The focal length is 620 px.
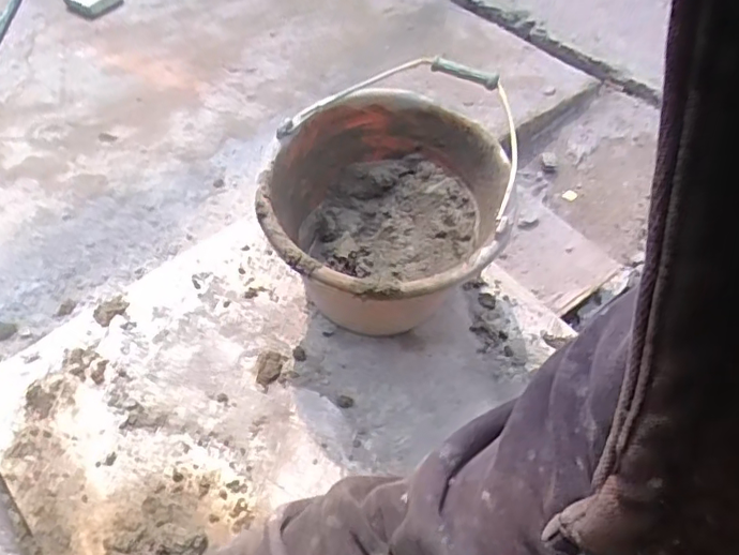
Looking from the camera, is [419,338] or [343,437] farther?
[419,338]

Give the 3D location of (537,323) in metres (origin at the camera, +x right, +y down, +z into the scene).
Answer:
(0.208, 0.057, 0.769)

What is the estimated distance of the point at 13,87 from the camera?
109.5 cm

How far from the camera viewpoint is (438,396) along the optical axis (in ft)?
2.364

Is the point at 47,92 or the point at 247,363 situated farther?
the point at 47,92

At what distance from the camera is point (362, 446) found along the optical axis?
2.255 feet

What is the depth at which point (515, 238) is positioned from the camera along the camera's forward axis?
845 millimetres

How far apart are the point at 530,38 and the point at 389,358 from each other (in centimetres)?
80.6

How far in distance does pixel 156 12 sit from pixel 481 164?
2.835 ft

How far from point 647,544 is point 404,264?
0.551 metres

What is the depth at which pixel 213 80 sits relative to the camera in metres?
1.096

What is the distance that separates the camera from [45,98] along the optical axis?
1.078 metres

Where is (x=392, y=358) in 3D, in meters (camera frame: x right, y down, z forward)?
(0.028, 0.098, 0.750)

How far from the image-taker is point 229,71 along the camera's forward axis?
1.106 meters

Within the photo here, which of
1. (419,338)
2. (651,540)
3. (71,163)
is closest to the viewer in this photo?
(651,540)

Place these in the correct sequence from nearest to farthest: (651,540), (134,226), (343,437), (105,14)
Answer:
(651,540) < (343,437) < (134,226) < (105,14)

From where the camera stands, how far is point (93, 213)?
0.912m

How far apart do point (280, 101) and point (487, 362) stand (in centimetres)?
60.2

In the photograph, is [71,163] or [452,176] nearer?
[452,176]

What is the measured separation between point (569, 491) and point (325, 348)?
1.703 feet

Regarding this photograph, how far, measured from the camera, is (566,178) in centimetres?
98.3

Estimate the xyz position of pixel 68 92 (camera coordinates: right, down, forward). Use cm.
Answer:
(-52.8, -32.4, 108.3)

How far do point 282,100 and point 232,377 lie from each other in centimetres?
55.1
